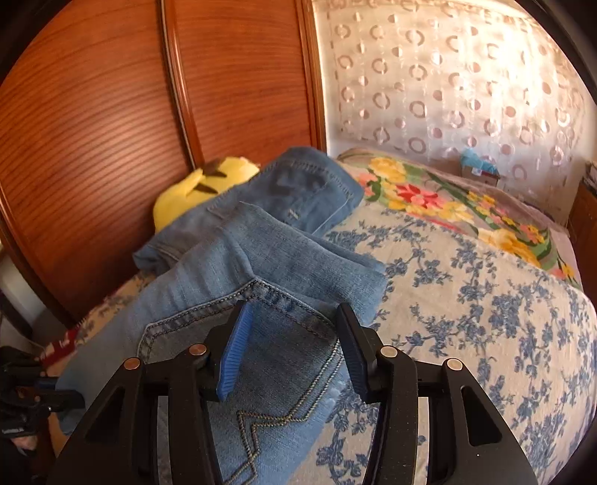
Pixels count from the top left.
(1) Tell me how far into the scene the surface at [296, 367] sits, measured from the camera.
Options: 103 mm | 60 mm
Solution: 103 mm
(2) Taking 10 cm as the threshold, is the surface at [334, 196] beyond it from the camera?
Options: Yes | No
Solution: Yes
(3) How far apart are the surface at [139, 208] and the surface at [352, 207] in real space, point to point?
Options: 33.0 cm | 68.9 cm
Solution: 68.9 cm
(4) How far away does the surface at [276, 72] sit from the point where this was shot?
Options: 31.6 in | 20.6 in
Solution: 31.6 in
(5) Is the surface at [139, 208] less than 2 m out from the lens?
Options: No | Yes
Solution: Yes
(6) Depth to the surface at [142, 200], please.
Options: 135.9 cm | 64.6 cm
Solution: 64.6 cm
